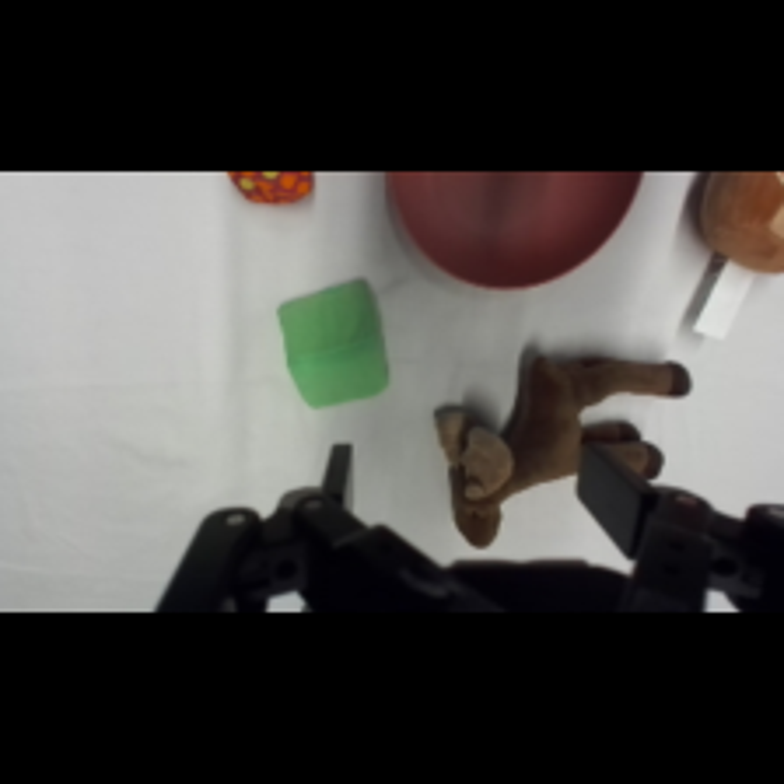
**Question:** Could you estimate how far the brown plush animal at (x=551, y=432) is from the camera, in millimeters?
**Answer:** ~359 mm.

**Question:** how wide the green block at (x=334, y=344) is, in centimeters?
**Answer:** ~8 cm.

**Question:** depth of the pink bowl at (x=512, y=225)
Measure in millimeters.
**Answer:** ~351 mm.

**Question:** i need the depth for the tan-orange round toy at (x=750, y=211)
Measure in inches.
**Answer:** ~11 in.

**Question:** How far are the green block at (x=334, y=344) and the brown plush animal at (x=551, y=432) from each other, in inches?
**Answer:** ~8 in.

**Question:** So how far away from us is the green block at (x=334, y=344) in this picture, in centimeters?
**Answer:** ~34 cm.

